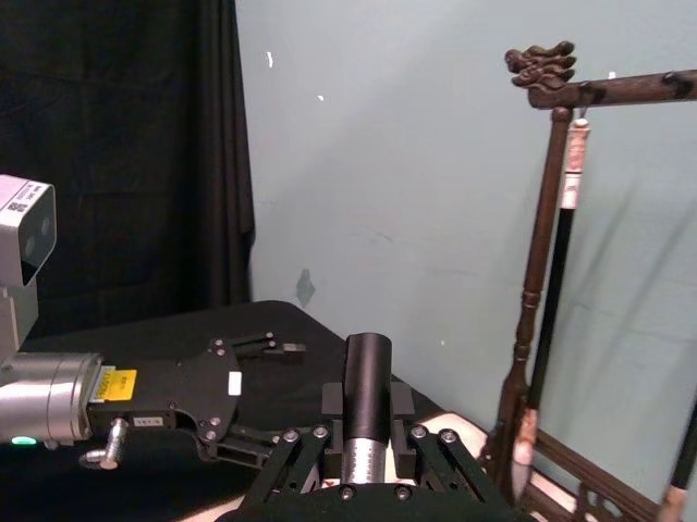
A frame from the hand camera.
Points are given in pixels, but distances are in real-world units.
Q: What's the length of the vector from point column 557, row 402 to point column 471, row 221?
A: 208 mm
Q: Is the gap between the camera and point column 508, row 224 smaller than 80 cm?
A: Yep
